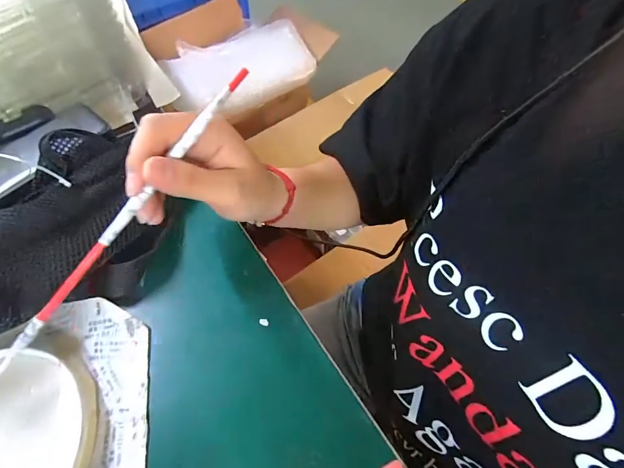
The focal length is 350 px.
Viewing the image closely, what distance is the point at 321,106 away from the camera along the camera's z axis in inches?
40.55

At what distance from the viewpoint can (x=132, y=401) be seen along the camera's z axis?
225 mm

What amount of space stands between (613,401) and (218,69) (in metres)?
1.222

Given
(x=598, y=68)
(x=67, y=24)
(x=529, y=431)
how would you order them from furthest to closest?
(x=67, y=24)
(x=529, y=431)
(x=598, y=68)

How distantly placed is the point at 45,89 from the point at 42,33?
0.050 m

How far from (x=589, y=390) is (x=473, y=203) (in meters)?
0.119

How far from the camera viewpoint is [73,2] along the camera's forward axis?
28.8 cm

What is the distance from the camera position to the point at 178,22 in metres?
1.096

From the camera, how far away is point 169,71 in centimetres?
106.6

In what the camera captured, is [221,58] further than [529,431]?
Yes

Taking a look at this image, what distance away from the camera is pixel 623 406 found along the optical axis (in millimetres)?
195

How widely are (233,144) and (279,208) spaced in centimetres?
7.0

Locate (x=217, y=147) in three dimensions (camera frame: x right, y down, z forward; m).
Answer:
(-0.060, -0.055, 0.217)

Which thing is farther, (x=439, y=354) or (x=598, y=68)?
(x=439, y=354)

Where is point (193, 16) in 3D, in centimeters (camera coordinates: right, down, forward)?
(-39.3, -71.1, 111.6)

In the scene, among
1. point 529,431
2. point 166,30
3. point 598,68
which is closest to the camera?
point 598,68

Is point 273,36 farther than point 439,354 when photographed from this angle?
Yes

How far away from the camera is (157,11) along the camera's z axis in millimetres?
1051

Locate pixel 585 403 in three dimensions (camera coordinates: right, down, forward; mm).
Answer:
(146, 92, 207)

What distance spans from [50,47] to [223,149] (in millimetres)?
225

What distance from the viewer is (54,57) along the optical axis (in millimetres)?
300

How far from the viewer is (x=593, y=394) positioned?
0.205 meters

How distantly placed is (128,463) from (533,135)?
307mm
